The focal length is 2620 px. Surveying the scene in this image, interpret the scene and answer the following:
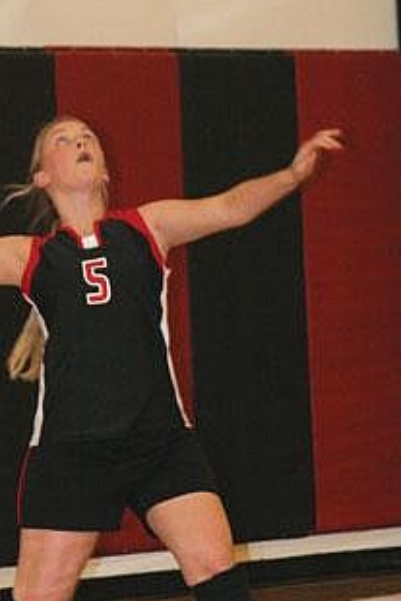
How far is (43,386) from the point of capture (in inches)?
306

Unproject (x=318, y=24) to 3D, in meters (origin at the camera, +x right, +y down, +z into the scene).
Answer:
(0.65, -1.51, 14.37)

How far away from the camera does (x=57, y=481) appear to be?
7628 mm

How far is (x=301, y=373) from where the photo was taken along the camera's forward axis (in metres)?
14.1

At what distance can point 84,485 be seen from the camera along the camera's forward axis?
7626mm

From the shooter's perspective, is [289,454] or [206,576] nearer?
[206,576]

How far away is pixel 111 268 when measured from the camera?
307 inches

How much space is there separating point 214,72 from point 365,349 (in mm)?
1792

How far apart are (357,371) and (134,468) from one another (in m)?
6.78

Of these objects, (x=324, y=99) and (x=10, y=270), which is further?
(x=324, y=99)

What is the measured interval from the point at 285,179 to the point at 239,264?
6187mm

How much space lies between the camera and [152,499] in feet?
25.1

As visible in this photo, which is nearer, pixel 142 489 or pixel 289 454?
pixel 142 489

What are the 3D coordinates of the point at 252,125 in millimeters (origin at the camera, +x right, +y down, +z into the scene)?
(278, -932, 13943)

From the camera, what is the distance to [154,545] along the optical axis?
1361cm

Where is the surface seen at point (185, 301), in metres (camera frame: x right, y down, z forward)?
(-0.08, 0.01, 13.69)

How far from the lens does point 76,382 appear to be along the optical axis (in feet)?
25.2

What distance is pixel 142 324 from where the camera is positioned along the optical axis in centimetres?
779

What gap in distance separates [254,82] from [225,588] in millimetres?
6630

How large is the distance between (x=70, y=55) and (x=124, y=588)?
9.04 ft

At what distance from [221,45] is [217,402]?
1.90m
